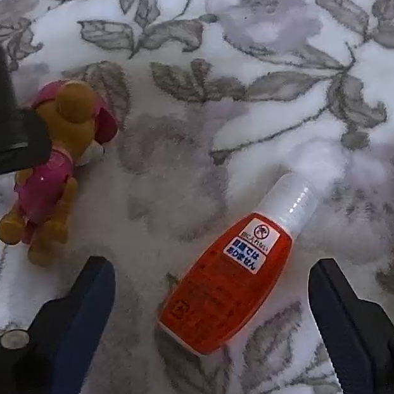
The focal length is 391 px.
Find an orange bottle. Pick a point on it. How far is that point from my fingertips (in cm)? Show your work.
Where the fingertips would meet: at (211, 268), depth ≈ 12.9 cm
Orange bottle: at (233, 272), depth ≈ 12.6 cm
Forward = object depth - fingertip depth = 12.6 - 12.9 = -0.3 cm
Right of the fingertips ≈ 0.7 cm
Down from the fingertips ≈ 0.1 cm
Straight-line distance = √(forward² + right² + down²) = √((-0.3)² + 0.7² + 0.1²) = 0.8 cm
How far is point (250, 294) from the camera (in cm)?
12.4
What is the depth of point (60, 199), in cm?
14.6
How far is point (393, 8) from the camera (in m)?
0.201
